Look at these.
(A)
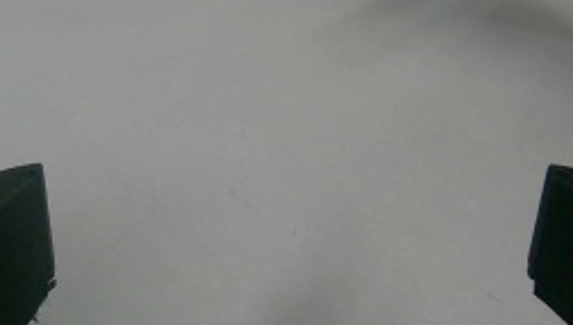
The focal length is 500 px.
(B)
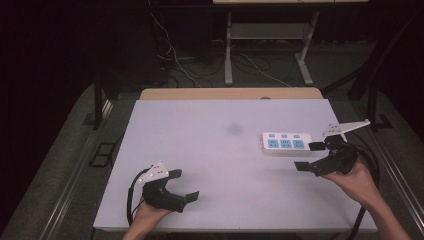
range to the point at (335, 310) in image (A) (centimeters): 18
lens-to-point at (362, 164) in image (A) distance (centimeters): 23
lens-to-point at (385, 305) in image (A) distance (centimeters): 19
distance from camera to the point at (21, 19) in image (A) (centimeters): 23
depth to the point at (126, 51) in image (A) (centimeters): 24
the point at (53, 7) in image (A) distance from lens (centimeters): 24
